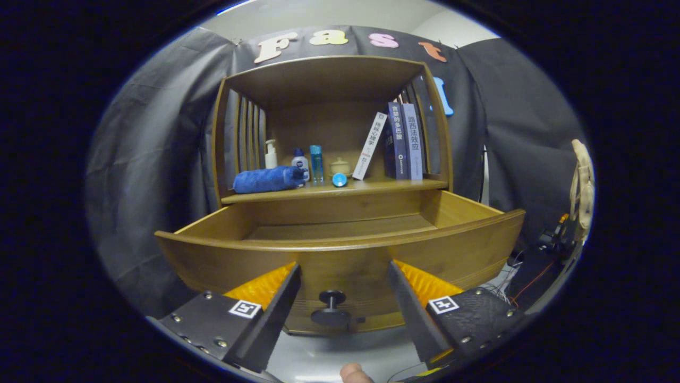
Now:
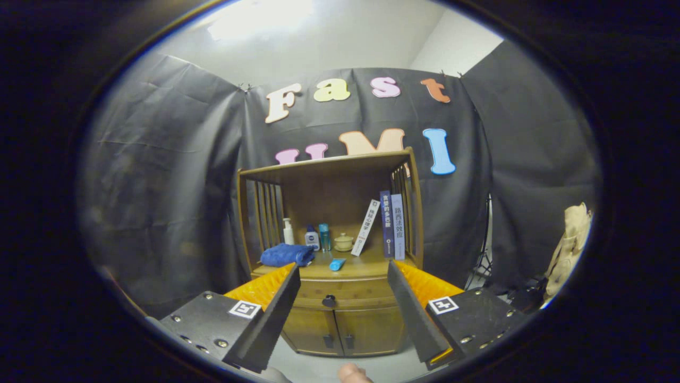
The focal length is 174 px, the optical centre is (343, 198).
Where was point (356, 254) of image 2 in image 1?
[359, 177]
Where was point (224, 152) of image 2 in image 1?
[204, 89]
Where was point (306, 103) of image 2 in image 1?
[300, 46]
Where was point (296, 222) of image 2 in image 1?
[281, 150]
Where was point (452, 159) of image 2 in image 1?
[450, 104]
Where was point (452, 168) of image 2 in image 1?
[451, 111]
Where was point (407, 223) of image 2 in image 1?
[422, 137]
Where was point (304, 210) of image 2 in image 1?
[291, 138]
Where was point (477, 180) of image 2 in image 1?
[474, 129]
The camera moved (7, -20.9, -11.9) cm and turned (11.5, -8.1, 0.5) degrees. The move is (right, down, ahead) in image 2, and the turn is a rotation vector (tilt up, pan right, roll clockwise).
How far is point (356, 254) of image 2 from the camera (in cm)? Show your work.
Same point in image 1: (359, 177)
Lens distortion: too large to triangulate
Estimated depth ≈ 62.7 cm
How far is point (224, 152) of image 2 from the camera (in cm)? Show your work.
Same point in image 1: (204, 89)
Lens distortion: too large to triangulate
Estimated depth ≈ 81.1 cm
